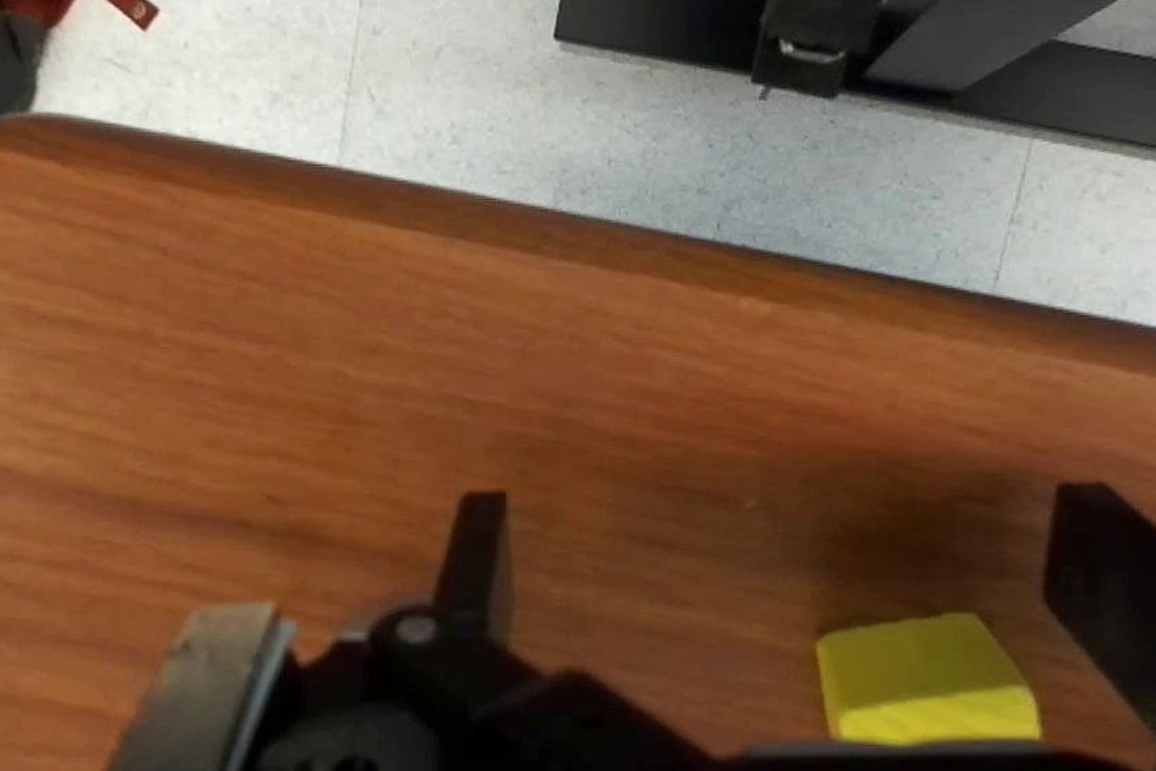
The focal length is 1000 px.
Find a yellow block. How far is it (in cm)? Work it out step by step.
Position in the image: (920, 675)
Opposite edges: (822, 684), (1020, 675)
Span in pixels = √((1020 - 822)² + (684 - 675)²) = 198 px
Actual span ≈ 2.9 cm
Depth = focal length × actual span / span in pixels = 1000 × 2.9 / 198 = 14.6 cm
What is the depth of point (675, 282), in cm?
17.1
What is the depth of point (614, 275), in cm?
17.2
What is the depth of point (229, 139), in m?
0.94
